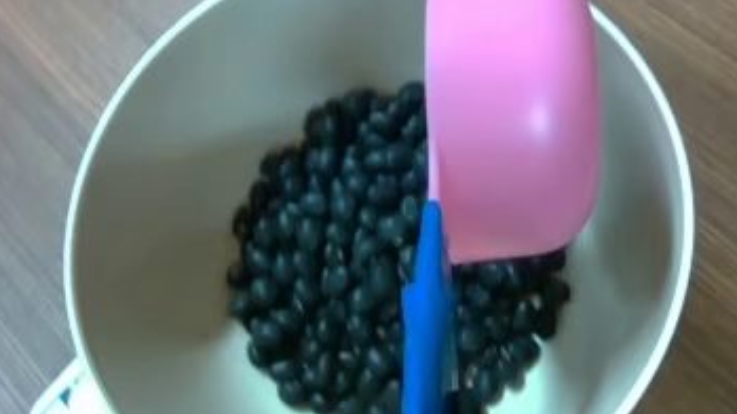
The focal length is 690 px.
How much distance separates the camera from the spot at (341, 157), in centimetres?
24.4cm
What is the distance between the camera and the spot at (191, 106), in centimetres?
22.8cm
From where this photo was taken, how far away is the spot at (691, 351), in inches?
9.6in
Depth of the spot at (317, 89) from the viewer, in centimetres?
25.1cm
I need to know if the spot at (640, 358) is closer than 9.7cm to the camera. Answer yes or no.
no
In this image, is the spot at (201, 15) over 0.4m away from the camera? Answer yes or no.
no
